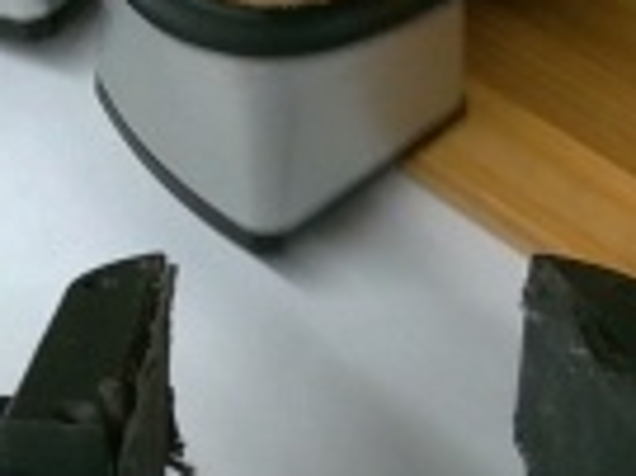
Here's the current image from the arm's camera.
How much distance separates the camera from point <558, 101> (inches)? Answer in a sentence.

The distance from the camera to point <558, 101> is 8 inches.

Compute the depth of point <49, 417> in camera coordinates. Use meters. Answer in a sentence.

Point <49, 417> appears at a camera distance of 0.06 meters.

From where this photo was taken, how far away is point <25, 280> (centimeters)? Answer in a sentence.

Point <25, 280> sits 18 centimeters from the camera.

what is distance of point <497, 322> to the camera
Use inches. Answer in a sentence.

Point <497, 322> appears at a camera distance of 7 inches.

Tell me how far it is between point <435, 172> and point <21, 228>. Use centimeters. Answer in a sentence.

The actual distance between point <435, 172> and point <21, 228> is close to 8 centimeters.

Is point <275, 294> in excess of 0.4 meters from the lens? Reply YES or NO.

NO.

